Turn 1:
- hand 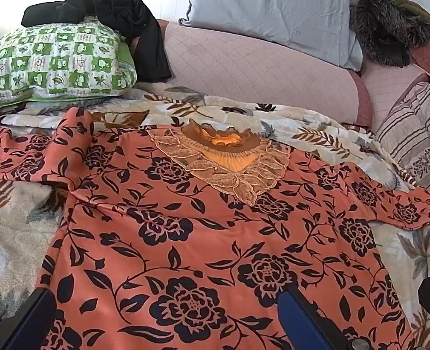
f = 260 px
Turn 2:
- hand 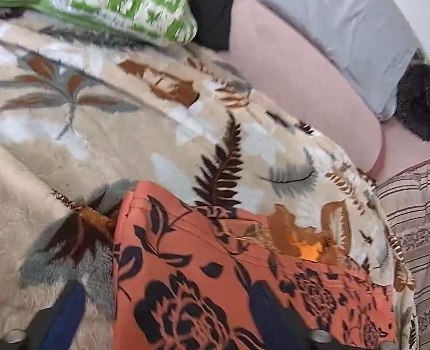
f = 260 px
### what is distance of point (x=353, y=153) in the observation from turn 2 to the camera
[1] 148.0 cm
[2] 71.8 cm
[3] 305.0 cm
2

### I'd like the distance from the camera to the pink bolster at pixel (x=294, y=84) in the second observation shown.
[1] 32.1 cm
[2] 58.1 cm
2

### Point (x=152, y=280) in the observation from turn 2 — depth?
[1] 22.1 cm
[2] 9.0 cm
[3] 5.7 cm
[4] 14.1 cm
4

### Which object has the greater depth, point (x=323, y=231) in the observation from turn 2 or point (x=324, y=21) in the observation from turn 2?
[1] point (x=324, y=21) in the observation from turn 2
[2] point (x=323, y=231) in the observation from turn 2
1

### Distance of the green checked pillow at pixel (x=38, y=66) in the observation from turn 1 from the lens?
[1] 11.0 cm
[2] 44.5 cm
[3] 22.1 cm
2

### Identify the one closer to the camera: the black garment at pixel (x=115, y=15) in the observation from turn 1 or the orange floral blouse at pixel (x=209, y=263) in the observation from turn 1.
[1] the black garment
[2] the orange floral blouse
2

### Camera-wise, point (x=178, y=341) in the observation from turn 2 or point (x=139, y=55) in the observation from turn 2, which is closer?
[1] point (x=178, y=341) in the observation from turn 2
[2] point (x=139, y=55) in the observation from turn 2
1

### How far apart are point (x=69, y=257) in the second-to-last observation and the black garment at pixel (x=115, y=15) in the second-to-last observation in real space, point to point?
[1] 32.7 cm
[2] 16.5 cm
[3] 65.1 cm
3

